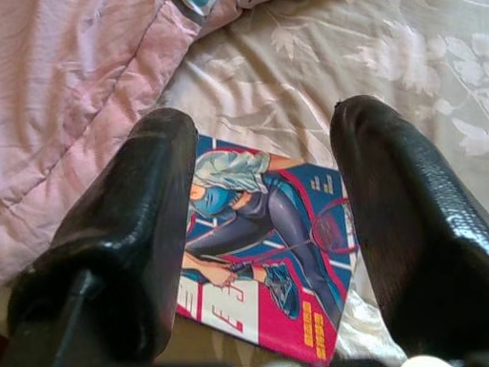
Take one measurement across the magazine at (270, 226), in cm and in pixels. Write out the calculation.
True span ≈ 14.6 cm
Endpoints: (245, 339), (286, 158)
Apparent span = √((286 - 245)² + (339 - 158)²) = 186 px
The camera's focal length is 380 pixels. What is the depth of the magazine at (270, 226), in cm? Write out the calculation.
Distance from the camera = focal length × true span / apparent span = 380 × 14.6 / 186 = 29.8 cm
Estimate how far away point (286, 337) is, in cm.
26.6
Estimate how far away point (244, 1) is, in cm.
39.9
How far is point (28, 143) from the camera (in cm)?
32.0
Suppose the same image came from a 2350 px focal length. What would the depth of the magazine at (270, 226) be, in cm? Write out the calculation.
Distance from the camera = focal length × true span / apparent span = 2350 × 14.6 / 186 = 184.5 cm
